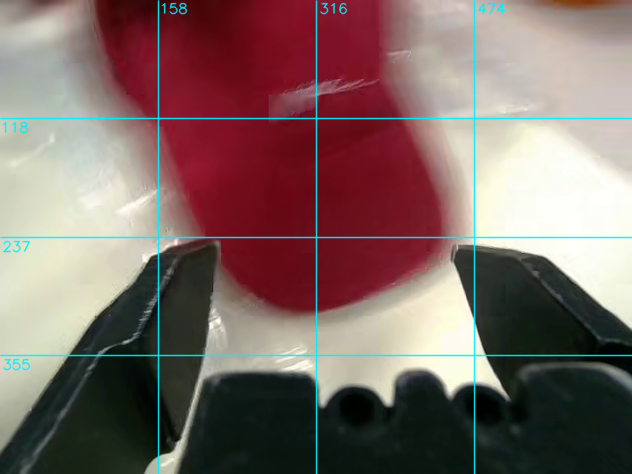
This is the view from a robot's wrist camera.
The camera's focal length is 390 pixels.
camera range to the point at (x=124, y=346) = 5.7 centimetres.
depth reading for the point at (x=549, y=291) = 6.7 centimetres.
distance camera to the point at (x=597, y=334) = 5.8 centimetres.
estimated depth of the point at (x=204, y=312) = 8.8 centimetres.
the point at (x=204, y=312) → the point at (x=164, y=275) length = 2.0 centimetres.
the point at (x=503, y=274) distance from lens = 8.1 centimetres.
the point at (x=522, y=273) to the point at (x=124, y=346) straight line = 7.1 centimetres.
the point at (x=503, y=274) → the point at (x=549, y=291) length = 1.4 centimetres.
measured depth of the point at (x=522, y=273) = 7.4 centimetres.
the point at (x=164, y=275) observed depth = 7.1 centimetres.
